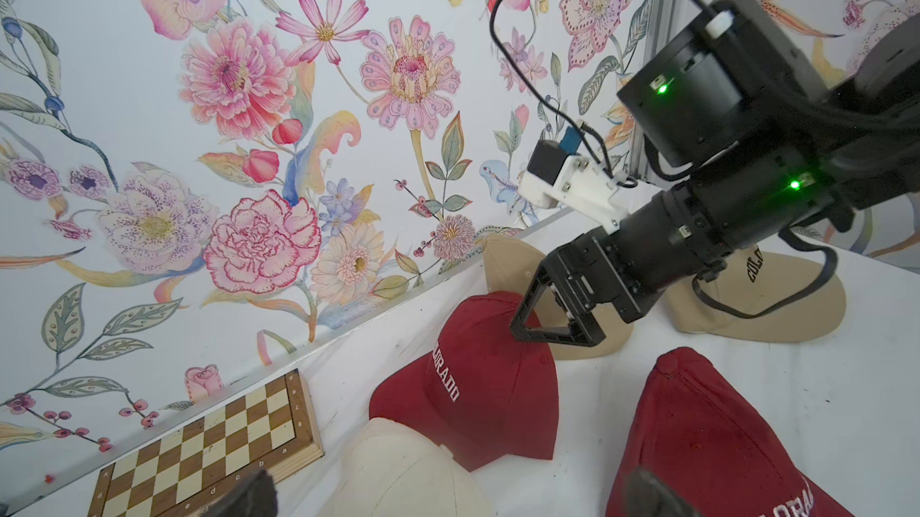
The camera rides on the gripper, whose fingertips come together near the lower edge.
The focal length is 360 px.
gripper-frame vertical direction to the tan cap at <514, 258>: down
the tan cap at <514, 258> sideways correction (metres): 0.08 right
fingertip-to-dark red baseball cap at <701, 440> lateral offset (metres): 0.18 right
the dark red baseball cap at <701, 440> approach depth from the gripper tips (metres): 0.12
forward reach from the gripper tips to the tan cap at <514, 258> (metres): 0.36
